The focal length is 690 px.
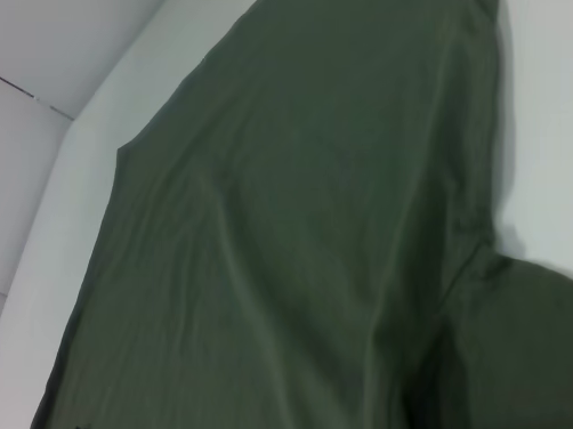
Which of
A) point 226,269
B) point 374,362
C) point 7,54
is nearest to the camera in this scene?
point 374,362

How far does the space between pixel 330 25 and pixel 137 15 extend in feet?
2.152

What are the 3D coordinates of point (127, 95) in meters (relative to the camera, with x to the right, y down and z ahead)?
(-0.226, -0.170, 0.988)

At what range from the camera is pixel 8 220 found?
1.122 m

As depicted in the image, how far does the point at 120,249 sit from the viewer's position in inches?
26.42

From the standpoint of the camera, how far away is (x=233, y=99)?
0.608 m

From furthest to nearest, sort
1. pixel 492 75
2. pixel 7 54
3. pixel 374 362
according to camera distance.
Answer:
pixel 7 54, pixel 492 75, pixel 374 362

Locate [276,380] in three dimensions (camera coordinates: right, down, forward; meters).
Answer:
(-0.005, 0.083, 0.345)

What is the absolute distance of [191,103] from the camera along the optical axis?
2.323 feet

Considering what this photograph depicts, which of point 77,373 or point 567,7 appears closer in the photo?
point 567,7

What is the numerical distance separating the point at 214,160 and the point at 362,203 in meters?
0.241

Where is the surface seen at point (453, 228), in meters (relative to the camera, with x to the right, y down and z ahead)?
(0.071, 0.006, 0.292)

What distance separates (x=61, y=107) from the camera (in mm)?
1249

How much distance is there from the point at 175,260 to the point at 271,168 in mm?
121

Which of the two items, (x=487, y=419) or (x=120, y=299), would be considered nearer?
(x=487, y=419)

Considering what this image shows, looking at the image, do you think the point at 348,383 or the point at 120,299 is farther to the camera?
the point at 120,299

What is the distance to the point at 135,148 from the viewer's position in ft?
2.628

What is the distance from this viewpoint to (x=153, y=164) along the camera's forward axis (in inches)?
28.01

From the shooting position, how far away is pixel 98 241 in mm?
750

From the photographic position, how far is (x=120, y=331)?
567mm

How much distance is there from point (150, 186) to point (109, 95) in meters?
0.470

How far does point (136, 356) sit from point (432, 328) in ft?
0.991

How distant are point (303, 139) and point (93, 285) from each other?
33.3cm
